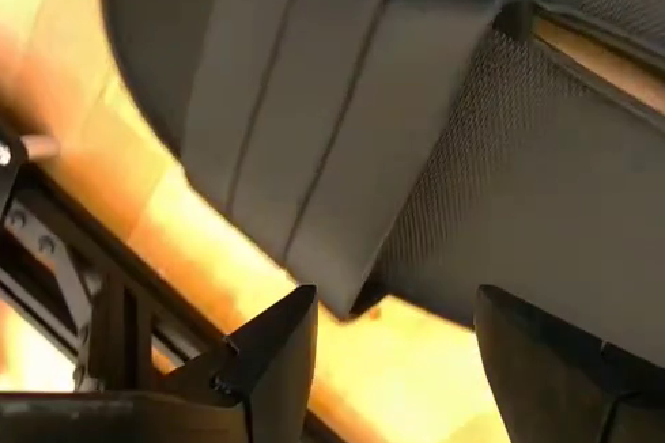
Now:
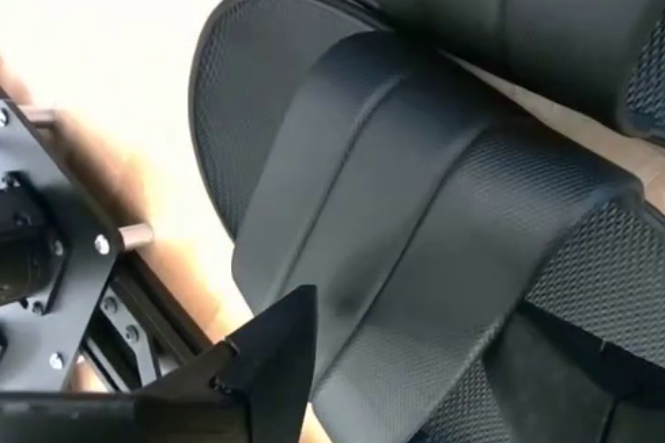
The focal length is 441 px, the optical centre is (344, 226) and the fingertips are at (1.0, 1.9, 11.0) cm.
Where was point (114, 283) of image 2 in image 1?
[20, 195]
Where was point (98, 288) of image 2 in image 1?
[0, 205]
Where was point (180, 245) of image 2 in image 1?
[90, 153]
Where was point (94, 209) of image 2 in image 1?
out of view
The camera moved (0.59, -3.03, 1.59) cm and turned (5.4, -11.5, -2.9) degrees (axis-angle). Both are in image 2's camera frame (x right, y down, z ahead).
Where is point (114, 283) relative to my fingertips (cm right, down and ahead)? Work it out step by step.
Match in image 1: (20, 195)
Lens distortion: small
Without the rotation = (20, 195) rotated by (-5.4, 11.5, 2.9) degrees = (142, 225)
Parallax in y = 225 - 283 = -58 px
Pixels from centre = 225 - 226 = -1 px
Depth = (focal length · move down - pixels from centre · move ahead) / parallax = (441 · (-3.03) - (-1) · 1.59) / (-58) = (-1336.23 - (-1.59)) / (-58) = -1334.64 / (-58) = 23.0 cm
Right of the camera = (x - centre x) · depth / focal length = (114 - 344) · 23.0 / 441 = -12.0 cm
Down from the camera = (y - centre y) · depth / focal length = (283 - 226) · 23.0 / 441 = 3.0 cm
Offset = (right, down, depth) - fingertips = (-12.0, 3.0, 23.0) - (1.0, 1.9, 11.0) = (-13.0, 1.1, 12.0) cm
Between the fingers? no
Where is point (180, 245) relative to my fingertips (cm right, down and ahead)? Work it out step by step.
Match in image 1: (90, 153)
Lens distortion: small
Without the rotation = (90, 153) rotated by (-5.4, 11.5, 2.9) degrees = (202, 190)
Parallax in y = 190 - 245 = -55 px
Pixels from centre = 190 - 226 = -36 px
Depth = (focal length · move down - pixels from centre · move ahead) / parallax = (441 · (-3.03) - (-36) · 1.59) / (-55) = (-1336.23 - (-57.24)) / (-55) = -1278.99 / (-55) = 23.3 cm
Right of the camera = (x - centre x) · depth / focal length = (180 - 344) · 23.3 / 441 = -8.7 cm
Down from the camera = (y - centre y) · depth / focal length = (245 - 226) · 23.3 / 441 = 1.0 cm
Offset = (right, down, depth) - fingertips = (-8.7, 1.0, 23.3) - (1.0, 1.9, 11.0) = (-9.7, -0.9, 12.3) cm
Between the fingers? no
